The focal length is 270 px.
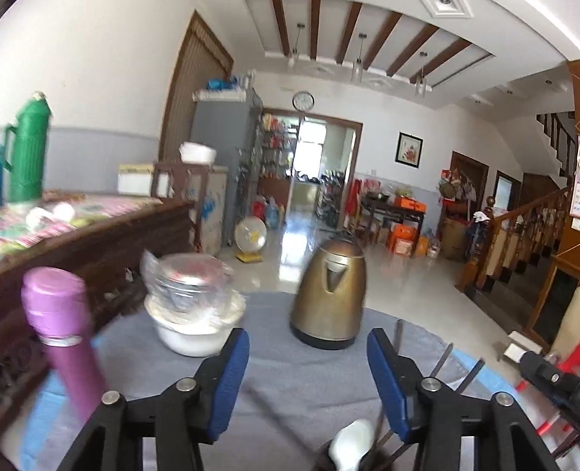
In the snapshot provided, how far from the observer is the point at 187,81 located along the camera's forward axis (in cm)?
233.0

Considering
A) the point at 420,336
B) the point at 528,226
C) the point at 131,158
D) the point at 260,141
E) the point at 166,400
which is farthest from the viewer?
the point at 260,141

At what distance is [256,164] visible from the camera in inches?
152.09

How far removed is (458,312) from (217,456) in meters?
2.594

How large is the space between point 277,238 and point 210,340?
3.227 metres

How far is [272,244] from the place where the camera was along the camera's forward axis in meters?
3.347

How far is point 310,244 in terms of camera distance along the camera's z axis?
3592 mm

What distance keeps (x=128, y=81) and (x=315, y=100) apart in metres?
3.401

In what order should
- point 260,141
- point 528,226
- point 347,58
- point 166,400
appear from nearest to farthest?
point 166,400, point 528,226, point 347,58, point 260,141

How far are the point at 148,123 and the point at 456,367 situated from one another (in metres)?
2.502

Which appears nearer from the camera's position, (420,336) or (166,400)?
(166,400)

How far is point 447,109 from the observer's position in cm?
392.3

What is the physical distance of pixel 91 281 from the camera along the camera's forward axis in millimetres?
407

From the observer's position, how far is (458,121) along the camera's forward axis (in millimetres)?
3950

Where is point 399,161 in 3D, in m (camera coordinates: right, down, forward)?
(1.928, -1.357, 4.310)

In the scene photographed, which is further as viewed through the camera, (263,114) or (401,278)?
(263,114)

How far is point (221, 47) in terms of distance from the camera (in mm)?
2773

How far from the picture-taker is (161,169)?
4.831 feet

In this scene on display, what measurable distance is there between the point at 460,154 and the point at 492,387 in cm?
506.8

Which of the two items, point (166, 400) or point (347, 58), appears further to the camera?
point (347, 58)

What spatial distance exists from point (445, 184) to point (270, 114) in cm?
341.8

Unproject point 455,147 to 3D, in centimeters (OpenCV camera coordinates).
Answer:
(307.4, -177.4, 410.7)

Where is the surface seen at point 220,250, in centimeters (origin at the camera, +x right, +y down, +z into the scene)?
(-75.0, 15.2, 276.7)
